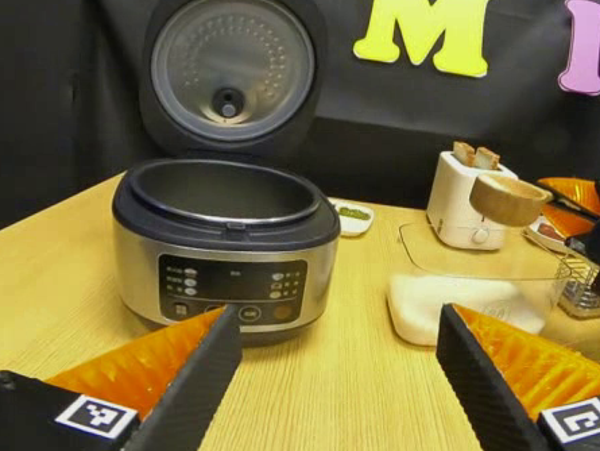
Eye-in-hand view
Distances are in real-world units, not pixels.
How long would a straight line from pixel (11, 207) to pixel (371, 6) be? It comes to 1.064 metres.
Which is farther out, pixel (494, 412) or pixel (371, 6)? Pixel (371, 6) is further.
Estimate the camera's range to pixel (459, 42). Somewhere near 0.899 metres.
